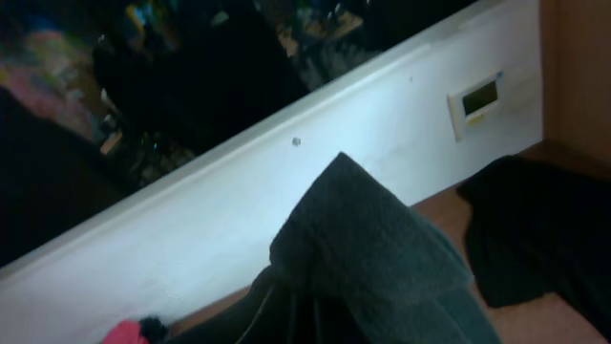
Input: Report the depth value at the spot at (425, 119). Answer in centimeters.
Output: About 71.5 cm.
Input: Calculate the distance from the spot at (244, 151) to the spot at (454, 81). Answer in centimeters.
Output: About 48.7 cm.
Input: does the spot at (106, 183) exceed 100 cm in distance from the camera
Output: Nope.
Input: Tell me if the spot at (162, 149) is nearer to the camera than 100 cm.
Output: Yep.
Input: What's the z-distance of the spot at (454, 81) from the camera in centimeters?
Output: About 68.0 cm.
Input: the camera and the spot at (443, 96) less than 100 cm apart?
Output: Yep.
